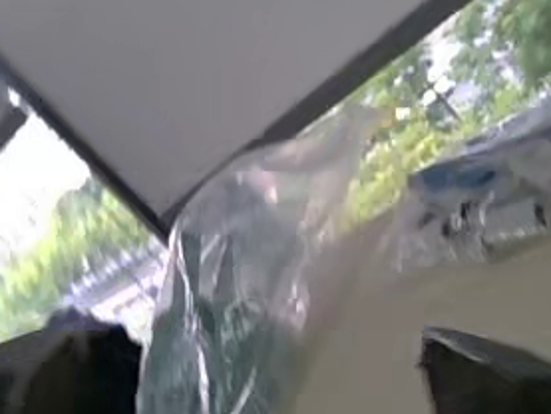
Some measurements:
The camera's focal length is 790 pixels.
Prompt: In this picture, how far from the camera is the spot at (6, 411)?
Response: approx. 0.070m

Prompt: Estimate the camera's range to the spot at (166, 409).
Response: approx. 0.552m

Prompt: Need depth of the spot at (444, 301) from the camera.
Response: approx. 0.489m

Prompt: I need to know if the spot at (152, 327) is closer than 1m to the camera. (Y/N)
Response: Y

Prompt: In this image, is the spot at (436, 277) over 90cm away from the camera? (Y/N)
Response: N

